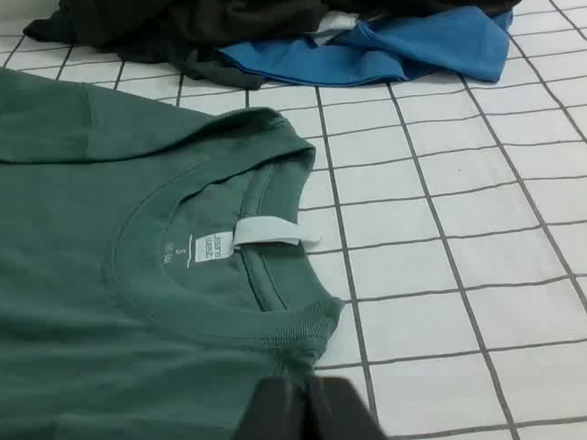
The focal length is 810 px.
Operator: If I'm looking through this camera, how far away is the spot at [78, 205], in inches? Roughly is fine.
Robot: 17
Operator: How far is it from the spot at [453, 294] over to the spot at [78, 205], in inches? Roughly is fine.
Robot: 8
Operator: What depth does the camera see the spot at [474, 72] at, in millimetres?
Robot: 534
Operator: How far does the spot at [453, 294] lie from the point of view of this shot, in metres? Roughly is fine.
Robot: 0.36
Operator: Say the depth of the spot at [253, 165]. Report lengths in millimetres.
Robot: 460
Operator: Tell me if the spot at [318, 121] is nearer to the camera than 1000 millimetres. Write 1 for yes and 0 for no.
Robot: 1
